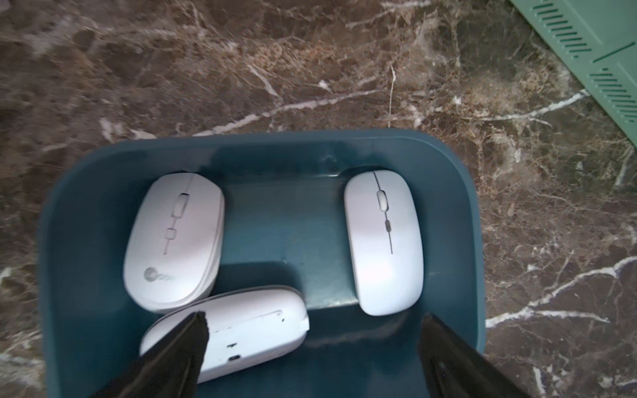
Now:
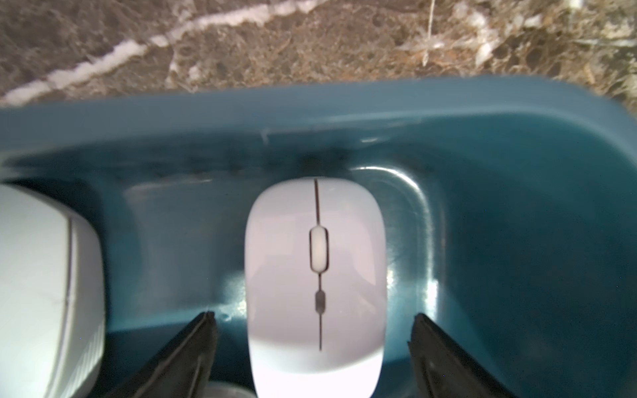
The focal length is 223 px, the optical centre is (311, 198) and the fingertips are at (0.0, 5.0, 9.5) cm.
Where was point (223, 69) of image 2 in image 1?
[293, 127]
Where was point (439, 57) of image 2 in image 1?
[395, 123]
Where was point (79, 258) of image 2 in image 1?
[224, 211]
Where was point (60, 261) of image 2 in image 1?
[216, 210]
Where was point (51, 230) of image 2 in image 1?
[214, 195]
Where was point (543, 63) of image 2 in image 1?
[447, 127]
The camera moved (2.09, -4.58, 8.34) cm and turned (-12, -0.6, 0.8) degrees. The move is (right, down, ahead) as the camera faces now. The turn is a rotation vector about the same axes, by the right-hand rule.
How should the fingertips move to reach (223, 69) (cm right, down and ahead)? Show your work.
Same point in image 1: (293, 127)
Lens distortion: small
Corrected for the turn = (293, 127) rotated by (12, 0.6, -0.8) degrees = (292, 71)
Parallax in x = 292 - 223 = 69 px
Pixels from centre = 292 - 311 = -19 px
Depth = (focal length · move right - pixels from centre · move ahead) / parallax = (223 · 2.09 - (-19) · 8.34) / 69 = (466.07 - (-158.46)) / 69 = 624.53 / 69 = 9.1 cm
Right of the camera ≈ -3.6 cm
Down from the camera ≈ -4.9 cm
From the fingertips = (right, down, depth) - fingertips = (-3.6, -4.9, 9.1) - (0.0, 5.0, 9.5) = (-3.6, -9.9, -0.4) cm
Would closing now pinch that exact spot? no
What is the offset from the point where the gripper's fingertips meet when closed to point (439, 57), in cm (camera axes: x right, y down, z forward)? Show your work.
Same point in image 1: (395, 123)
Lens distortion: small
Corrected for the turn = (395, 123) rotated by (12, 0.6, -0.8) degrees = (405, 64)
Parallax in x = 405 - 439 = -34 px
Pixels from centre = 405 - 311 = 94 px
Depth = (focal length · move right - pixels from centre · move ahead) / parallax = (223 · 2.09 - 94 · 8.34) / (-34) = (466.07 - 783.96) / (-34) = -317.89 / (-34) = 9.3 cm
Right of the camera ≈ 5.4 cm
Down from the camera ≈ -5.6 cm
From the fingertips = (right, down, depth) - fingertips = (5.4, -5.6, 9.3) - (0.0, 5.0, 9.5) = (5.4, -10.6, -0.2) cm
Would closing now pinch that exact spot? no
